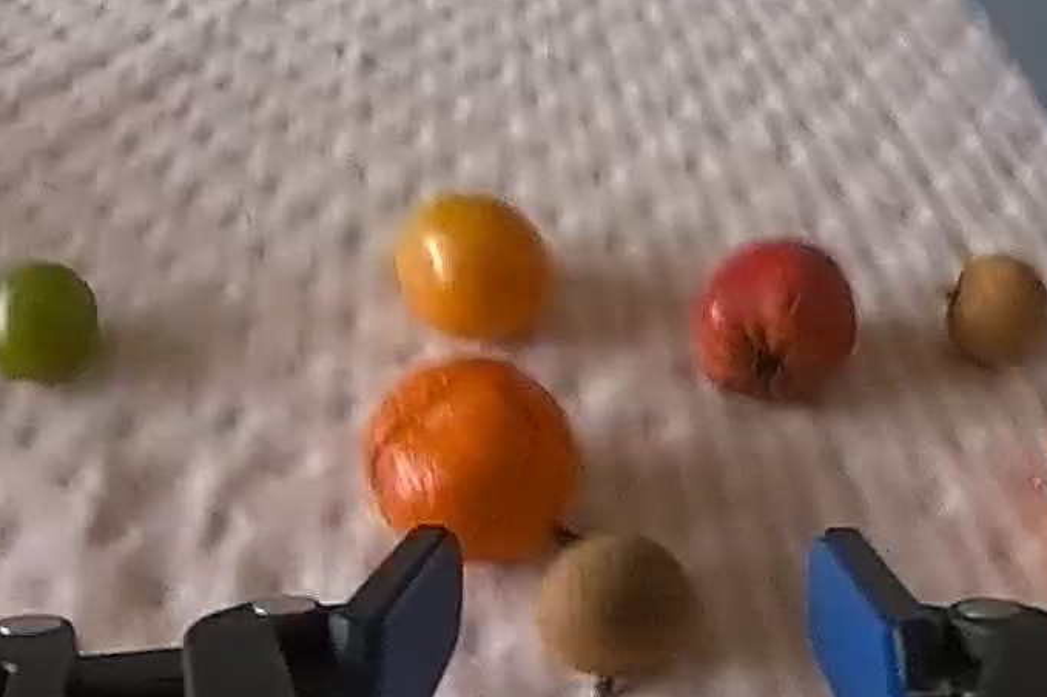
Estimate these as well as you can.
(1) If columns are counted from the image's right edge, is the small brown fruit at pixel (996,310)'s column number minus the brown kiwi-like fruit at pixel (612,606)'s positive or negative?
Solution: negative
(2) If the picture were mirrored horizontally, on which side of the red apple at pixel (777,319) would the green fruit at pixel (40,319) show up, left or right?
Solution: right
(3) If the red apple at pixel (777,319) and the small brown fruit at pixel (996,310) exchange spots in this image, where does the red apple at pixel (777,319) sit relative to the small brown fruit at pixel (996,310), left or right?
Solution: right
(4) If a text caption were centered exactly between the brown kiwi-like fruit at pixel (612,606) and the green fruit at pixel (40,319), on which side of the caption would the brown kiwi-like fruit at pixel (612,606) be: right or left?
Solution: right
